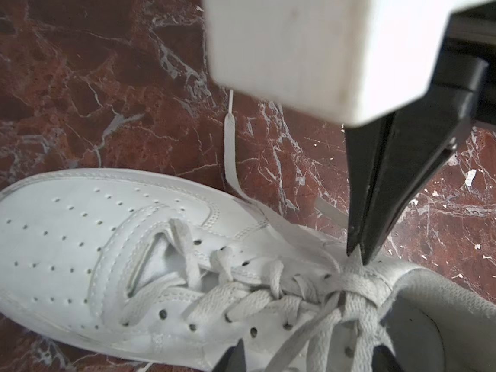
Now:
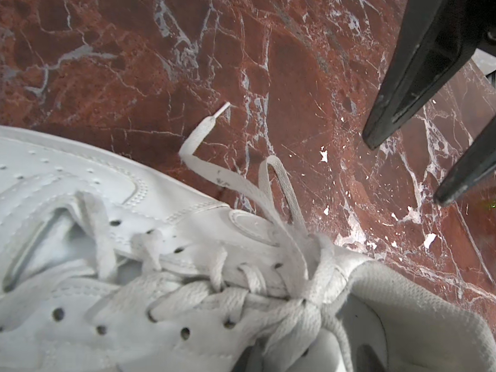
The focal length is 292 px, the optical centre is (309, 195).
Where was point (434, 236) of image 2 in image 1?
[475, 171]
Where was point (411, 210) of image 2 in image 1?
hidden
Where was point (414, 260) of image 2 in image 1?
[459, 202]
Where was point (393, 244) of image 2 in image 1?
[434, 194]
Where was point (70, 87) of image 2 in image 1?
[119, 157]
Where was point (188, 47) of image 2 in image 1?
[197, 79]
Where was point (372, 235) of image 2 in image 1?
hidden
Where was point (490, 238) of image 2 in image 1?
out of view
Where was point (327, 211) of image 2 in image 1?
hidden
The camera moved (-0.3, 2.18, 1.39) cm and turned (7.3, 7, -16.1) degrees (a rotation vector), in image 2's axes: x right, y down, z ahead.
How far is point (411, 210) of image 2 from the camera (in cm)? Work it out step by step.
In image 1: hidden, so can't triangulate
Estimated depth ~ 32.8 cm
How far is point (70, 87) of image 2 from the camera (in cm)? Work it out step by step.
In image 1: (119, 157)
Lens distortion: small, but non-square pixels can throw off triangulation
Estimated depth ~ 17.3 cm
